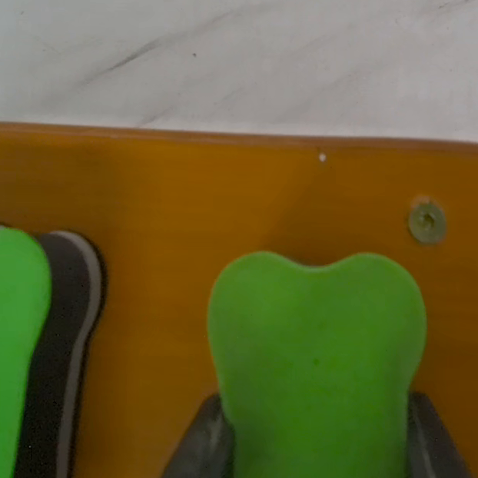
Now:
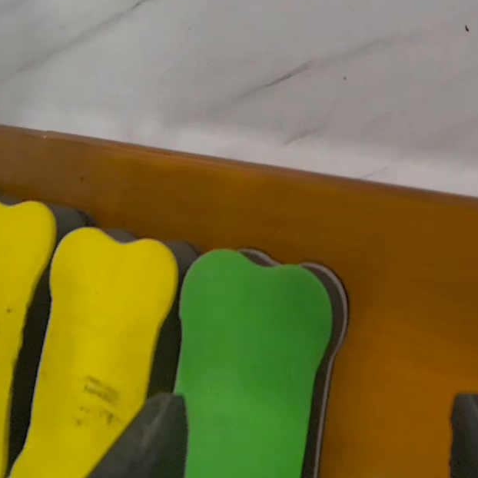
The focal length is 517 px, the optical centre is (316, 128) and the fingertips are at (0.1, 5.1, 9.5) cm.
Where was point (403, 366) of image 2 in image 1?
[169, 340]
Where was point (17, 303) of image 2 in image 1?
out of view
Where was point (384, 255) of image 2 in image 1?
[145, 211]
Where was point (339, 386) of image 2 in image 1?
[96, 374]
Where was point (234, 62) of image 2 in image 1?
[72, 46]
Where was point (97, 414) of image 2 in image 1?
out of view
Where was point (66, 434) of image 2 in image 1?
out of view
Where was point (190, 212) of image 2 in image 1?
out of view
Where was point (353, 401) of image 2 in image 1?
[114, 391]
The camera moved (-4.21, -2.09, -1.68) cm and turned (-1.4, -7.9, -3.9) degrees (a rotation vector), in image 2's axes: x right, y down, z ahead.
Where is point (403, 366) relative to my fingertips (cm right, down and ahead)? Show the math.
Same point in image 1: (169, 340)
Lens distortion: small
With the camera's turn undone = (169, 340) rotated by (1.4, 7.9, 3.9) degrees = (232, 312)
Shift in x = 232 - 403 = -171 px
Pixels from centre = 232 - 316 = -84 px
Depth = (focal length · move right - pixels from centre · move ahead) / shift = (517 · (-4.21) - (-84) · (-1.68)) / (-171) = (-2176.57 - 141.12) / (-171) = -2317.69 / (-171) = 13.6 cm
Right of the camera ≈ 2.3 cm
Down from the camera ≈ 5.8 cm
From the fingertips = (right, down, depth) - fingertips = (2.3, 5.8, 13.6) - (0.1, 5.1, 9.5) = (2.2, 0.7, 4.1) cm
Between the fingers? no
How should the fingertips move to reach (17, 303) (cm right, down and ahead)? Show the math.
Same point in image 1: out of view, so can't triangulate
Estimated depth ≈ 14.2 cm
Right of the camera ≈ -8.2 cm
Down from the camera ≈ 4.5 cm
From the fingertips = (right, down, depth) - fingertips = (-8.2, 4.5, 14.2) - (0.1, 5.1, 9.5) = (-8.3, -0.6, 4.7) cm
Between the fingers? no
